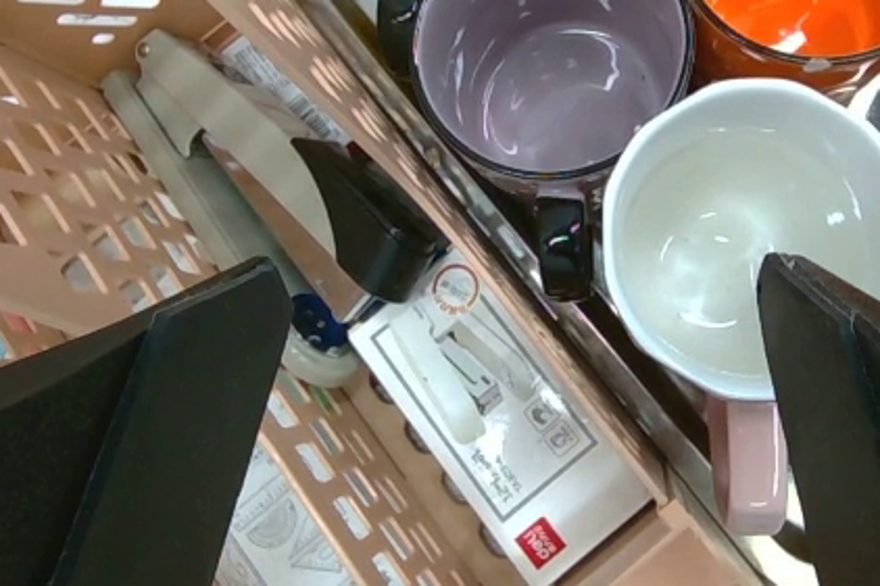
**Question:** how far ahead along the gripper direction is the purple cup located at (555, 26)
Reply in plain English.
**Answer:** The approach-axis offset between the TCP and the purple cup located at (555, 26) is 6.9 in.

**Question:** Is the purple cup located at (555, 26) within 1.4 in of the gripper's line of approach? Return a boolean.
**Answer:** False

